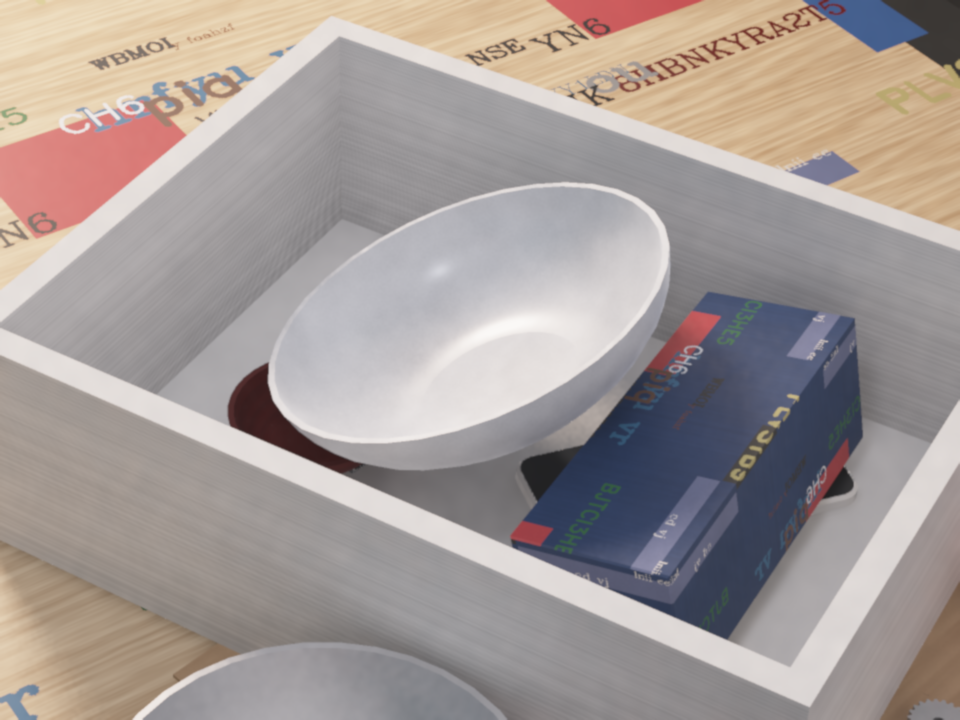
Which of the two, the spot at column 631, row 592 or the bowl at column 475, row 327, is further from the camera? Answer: the bowl at column 475, row 327
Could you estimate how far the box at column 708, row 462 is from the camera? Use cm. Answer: 96.5 centimeters
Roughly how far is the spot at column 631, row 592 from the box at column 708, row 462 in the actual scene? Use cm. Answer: 7.5 centimeters
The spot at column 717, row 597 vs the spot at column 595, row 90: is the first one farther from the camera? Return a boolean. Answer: false
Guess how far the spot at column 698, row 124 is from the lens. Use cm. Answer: 130.7 centimeters
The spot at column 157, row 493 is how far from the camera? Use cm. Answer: 94.7 centimeters
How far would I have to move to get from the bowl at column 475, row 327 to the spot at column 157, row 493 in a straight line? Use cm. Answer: 20.8 centimeters
